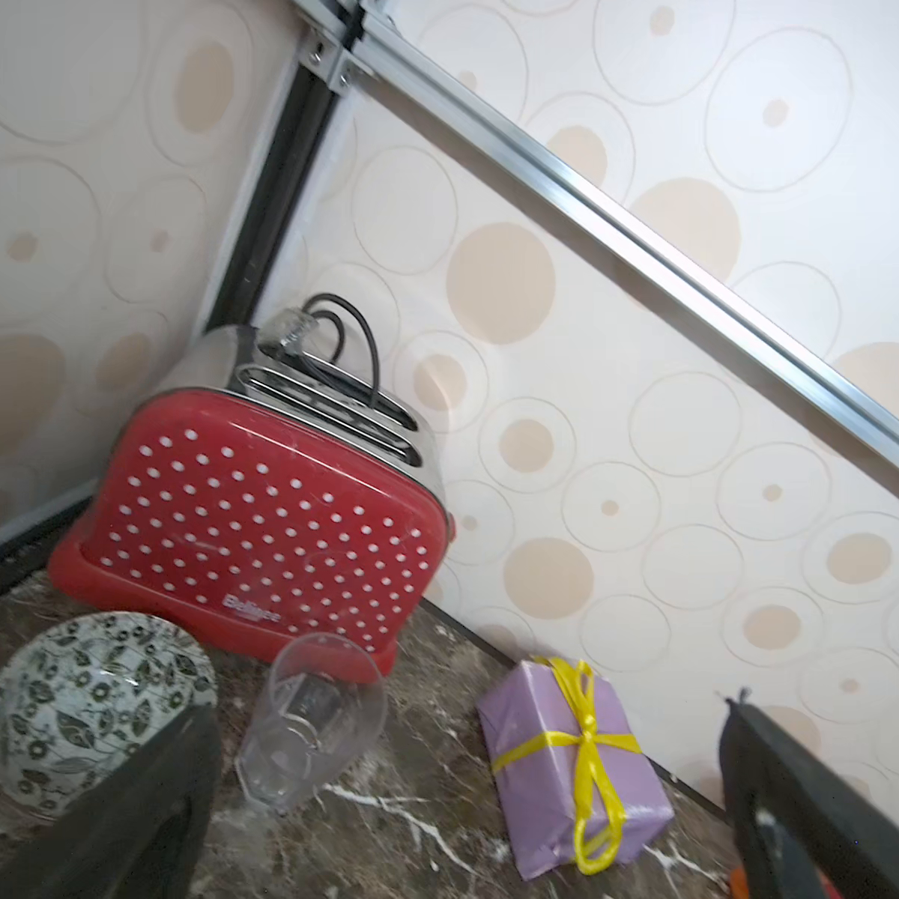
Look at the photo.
To point right at the yellow bow at column 586, row 738, I need to shift eleven centimetres to the right and thirty-two centimetres down.
Measured along the approach axis, the fingertips are short of the patterned bowl at column 95, row 702 by sixteen centimetres.
The horizontal offset in the image from the tool tip to the patterned bowl at column 95, row 702 is twenty-four centimetres to the left.
The distance from the camera to the yellow bow at column 586, row 738 is forty-four centimetres.
